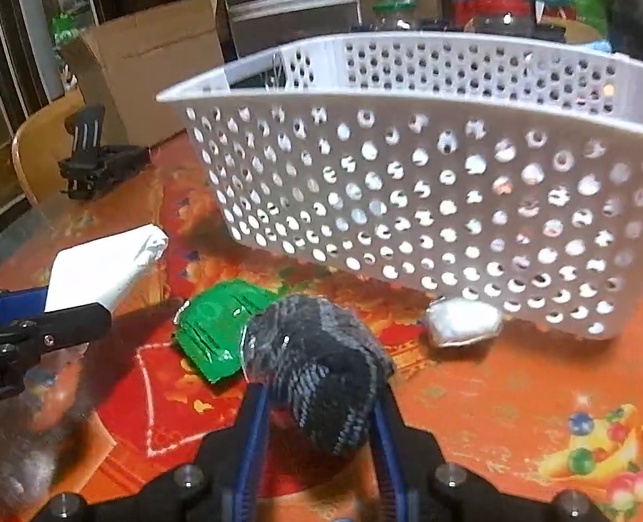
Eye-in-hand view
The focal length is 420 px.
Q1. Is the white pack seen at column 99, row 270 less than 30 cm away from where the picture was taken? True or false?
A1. true

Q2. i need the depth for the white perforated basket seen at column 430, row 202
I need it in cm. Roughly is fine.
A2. The white perforated basket seen at column 430, row 202 sits about 17 cm away.

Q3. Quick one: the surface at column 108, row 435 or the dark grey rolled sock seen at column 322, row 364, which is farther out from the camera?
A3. The surface at column 108, row 435 sits farther back.

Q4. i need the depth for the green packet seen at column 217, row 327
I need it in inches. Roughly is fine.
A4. That's 9 in.

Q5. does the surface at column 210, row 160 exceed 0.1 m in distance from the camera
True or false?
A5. true

